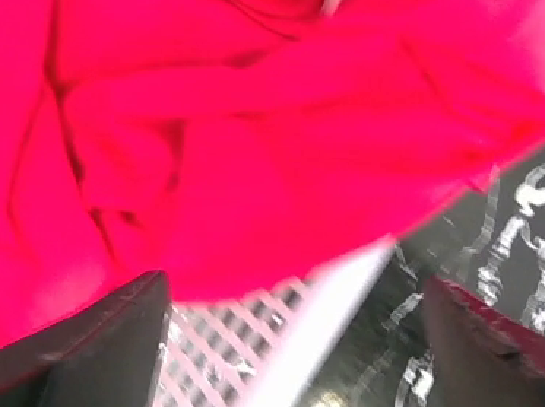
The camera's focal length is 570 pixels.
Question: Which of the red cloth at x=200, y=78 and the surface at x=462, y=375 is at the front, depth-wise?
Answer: The surface at x=462, y=375.

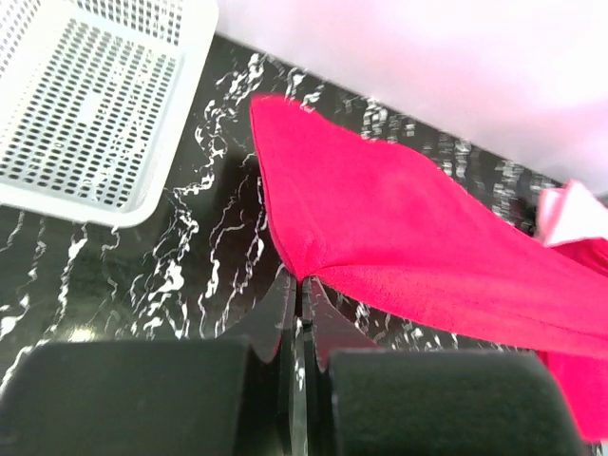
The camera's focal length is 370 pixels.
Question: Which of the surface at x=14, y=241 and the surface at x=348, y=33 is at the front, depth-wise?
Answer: The surface at x=14, y=241.

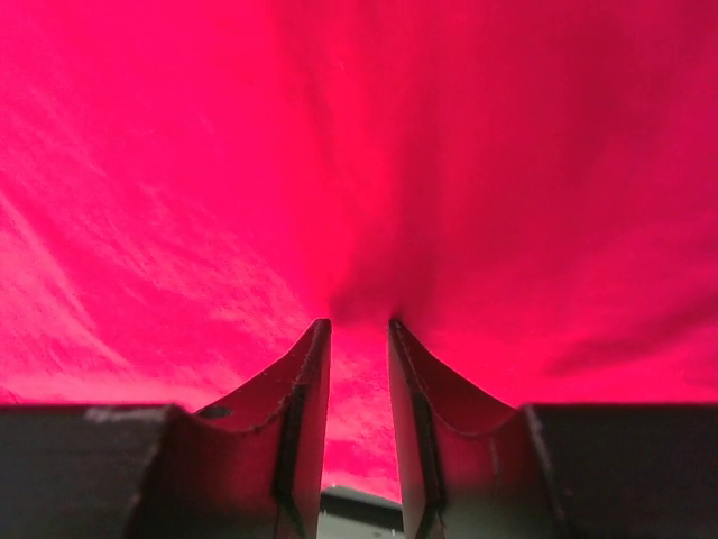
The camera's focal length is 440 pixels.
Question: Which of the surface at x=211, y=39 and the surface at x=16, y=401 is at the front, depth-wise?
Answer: The surface at x=211, y=39.

